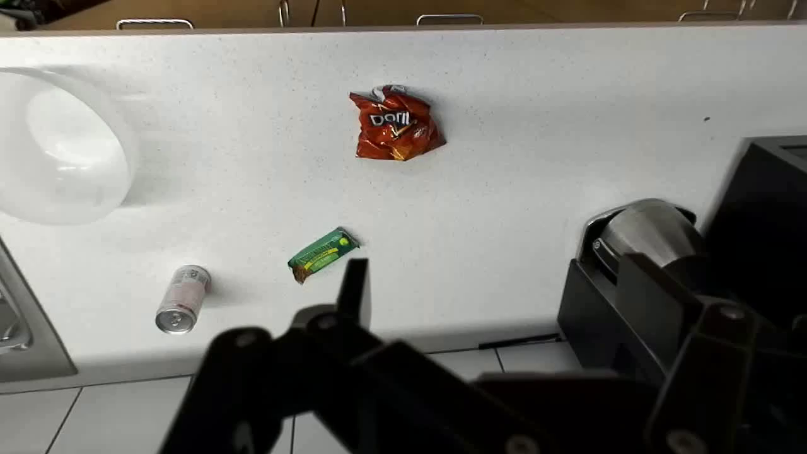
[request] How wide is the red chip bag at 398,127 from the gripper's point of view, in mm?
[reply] 106 mm.
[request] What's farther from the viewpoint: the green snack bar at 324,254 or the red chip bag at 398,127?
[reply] The green snack bar.
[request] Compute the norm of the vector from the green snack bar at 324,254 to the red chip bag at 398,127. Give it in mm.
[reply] 259 mm.
